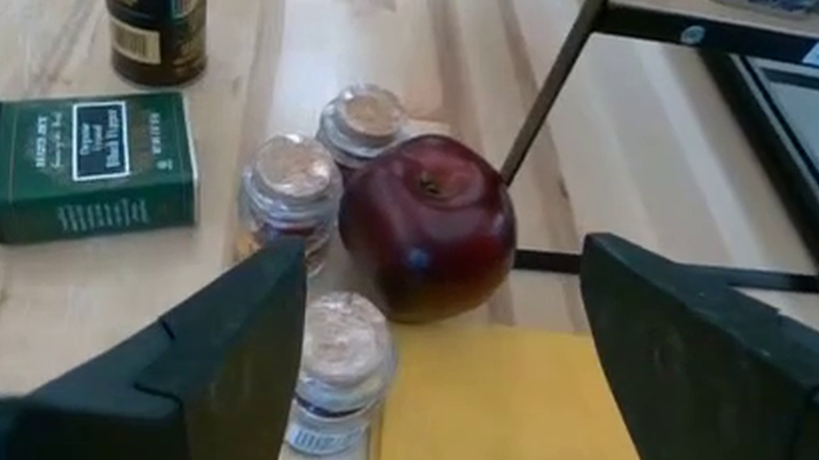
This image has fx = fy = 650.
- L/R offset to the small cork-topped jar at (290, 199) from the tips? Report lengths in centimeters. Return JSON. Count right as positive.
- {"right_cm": -5}
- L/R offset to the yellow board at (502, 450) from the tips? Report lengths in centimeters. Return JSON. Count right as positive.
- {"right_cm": 3}
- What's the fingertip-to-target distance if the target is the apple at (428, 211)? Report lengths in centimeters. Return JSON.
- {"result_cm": 12}
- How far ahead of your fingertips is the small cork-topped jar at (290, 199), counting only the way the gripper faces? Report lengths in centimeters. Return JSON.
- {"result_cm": 12}
